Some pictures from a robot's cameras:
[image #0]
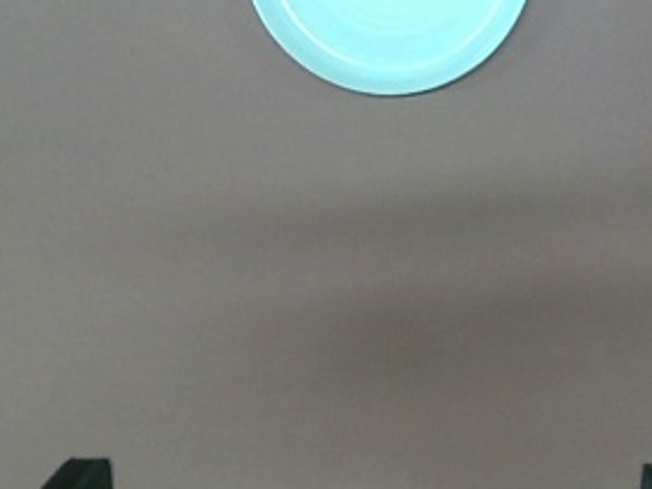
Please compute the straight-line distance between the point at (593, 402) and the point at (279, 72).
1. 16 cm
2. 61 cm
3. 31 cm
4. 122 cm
3.
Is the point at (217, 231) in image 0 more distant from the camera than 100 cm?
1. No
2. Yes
1.
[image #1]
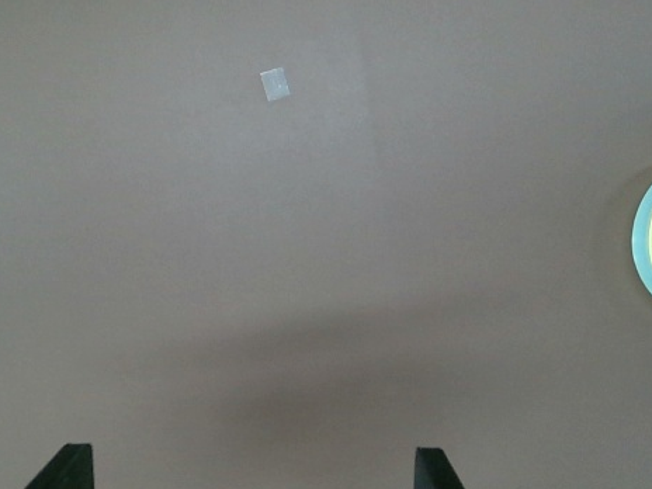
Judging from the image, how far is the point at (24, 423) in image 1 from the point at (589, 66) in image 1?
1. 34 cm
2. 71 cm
2.
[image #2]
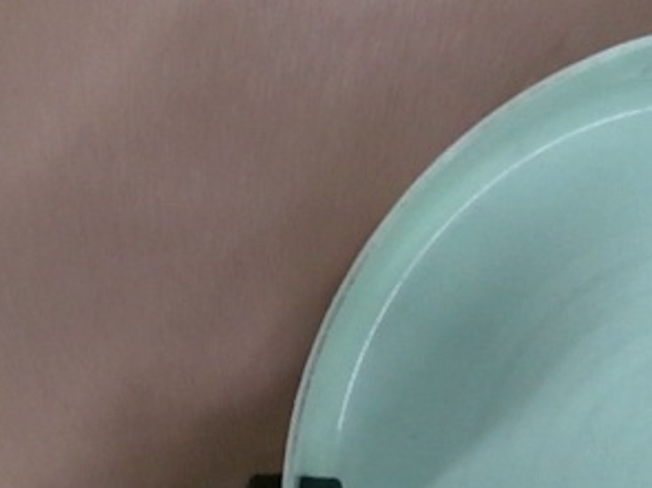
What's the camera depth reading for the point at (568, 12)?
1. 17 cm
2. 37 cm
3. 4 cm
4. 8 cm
1.
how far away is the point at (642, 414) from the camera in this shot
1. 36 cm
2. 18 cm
2.
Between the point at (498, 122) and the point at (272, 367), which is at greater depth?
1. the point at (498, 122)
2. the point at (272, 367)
2.
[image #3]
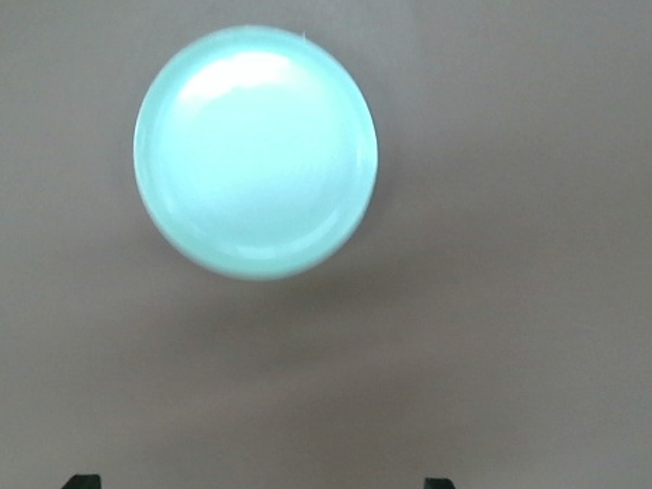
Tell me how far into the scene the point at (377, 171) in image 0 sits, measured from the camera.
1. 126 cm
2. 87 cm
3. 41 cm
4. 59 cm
4.
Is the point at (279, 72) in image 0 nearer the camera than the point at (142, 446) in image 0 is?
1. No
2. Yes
2.
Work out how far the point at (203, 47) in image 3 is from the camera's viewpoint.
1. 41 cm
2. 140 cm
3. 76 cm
1.
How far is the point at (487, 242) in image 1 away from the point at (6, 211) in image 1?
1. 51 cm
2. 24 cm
1.
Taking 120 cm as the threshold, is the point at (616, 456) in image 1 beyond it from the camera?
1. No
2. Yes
1.
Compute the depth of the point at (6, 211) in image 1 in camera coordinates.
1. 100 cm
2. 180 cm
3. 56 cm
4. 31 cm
3.
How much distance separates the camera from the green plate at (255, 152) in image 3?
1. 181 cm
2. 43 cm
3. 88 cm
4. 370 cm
2.
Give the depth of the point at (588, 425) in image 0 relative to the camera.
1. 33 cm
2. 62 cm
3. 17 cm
2.
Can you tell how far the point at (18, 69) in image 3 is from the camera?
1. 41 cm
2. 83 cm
1.
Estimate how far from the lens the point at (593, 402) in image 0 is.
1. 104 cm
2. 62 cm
2.
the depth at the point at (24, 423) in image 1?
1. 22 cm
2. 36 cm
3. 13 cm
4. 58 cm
4.
